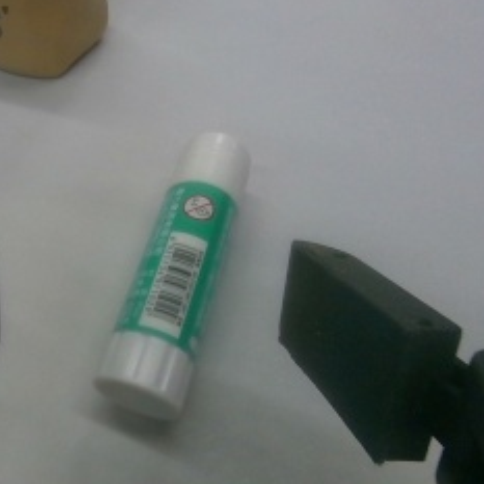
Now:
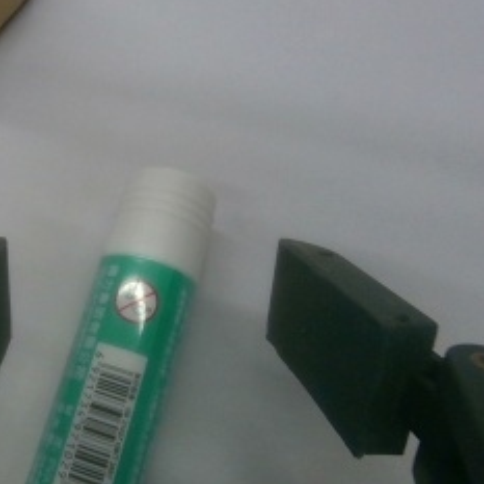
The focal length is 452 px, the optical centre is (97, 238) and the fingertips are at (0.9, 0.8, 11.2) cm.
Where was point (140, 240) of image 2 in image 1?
[199, 173]
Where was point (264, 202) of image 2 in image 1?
[286, 178]
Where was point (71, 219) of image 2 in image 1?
[134, 183]
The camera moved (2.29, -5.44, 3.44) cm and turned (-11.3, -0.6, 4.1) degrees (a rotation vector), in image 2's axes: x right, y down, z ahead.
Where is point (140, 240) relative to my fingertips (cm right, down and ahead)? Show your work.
Match in image 1: (199, 173)
Lens distortion: small
With the camera's turn undone = (199, 173) rotated by (11.3, 0.6, -4.1) degrees = (201, 70)
Shift in y = 70 - 240 = -170 px
Pixels from centre = 70 - 238 = -168 px
Depth = (focal length × move down - pixels from centre × move ahead) / shift = (452 × (-5.44) - (-168) × 3.44) / (-170) = (-2458.88 - (-577.92)) / (-170) = -1880.96 / (-170) = 11.1 cm
Right of the camera = (x - centre x) × depth / focal length = (140 - 97) × 11.1 / 452 = 1.1 cm
Down from the camera = (y - centre y) × depth / focal length = (240 - 238) × 11.1 / 452 = 0.0 cm
From the fingertips = (right, down, depth) - fingertips = (1.1, 0.0, 11.1) - (0.9, 0.8, 11.2) = (0.2, -0.8, -0.1) cm
Between the fingers? yes
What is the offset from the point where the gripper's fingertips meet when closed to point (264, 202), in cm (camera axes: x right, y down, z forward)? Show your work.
Match in image 1: (286, 178)
Lens distortion: small
With the camera's turn undone = (286, 178) rotated by (11.3, 0.6, -4.1) degrees = (293, 69)
Shift in y = 69 - 202 = -133 px
Pixels from centre = 69 - 238 = -169 px
Depth = (focal length × move down - pixels from centre × move ahead) / shift = (452 × (-5.44) - (-169) × 3.44) / (-133) = (-2458.88 - (-581.36)) / (-133) = -1877.52 / (-133) = 14.1 cm
Right of the camera = (x - centre x) × depth / focal length = (264 - 97) × 14.1 / 452 = 5.2 cm
Down from the camera = (y - centre y) × depth / focal length = (202 - 238) × 14.1 / 452 = -1.1 cm
From the fingertips = (right, down, depth) - fingertips = (5.2, -1.1, 14.1) - (0.9, 0.8, 11.2) = (4.3, -1.9, 2.9) cm
Between the fingers? no
